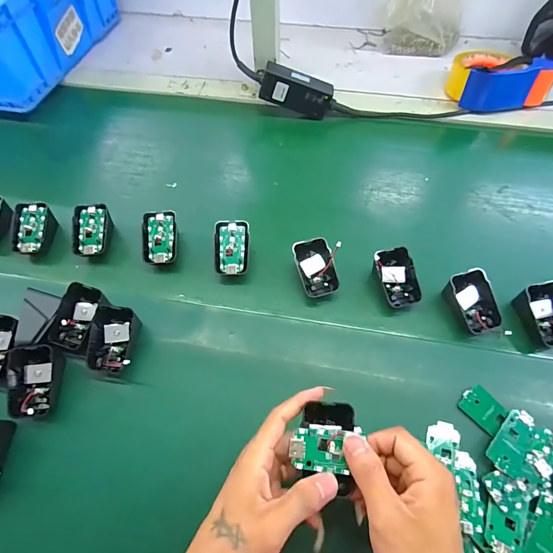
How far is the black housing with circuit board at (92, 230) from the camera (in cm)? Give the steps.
Endpoints: (92, 204), (92, 257)
Physical size ≈ 6.9 cm
Size in the image = 257 - 204 = 53 px
Focal length ≈ 350 px
Depth = focal length * physical size / size in the image = 350 * 6.9 / 53 = 45.6 cm
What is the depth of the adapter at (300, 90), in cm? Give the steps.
Endpoints: (262, 78), (330, 104)
Physical size ≈ 12.0 cm
Size in the image = sqrt((330 - 262)^2 + (104 - 78)^2) = 73 px
Depth = focal length * physical size / size in the image = 350 * 12.0 / 73 = 57.5 cm
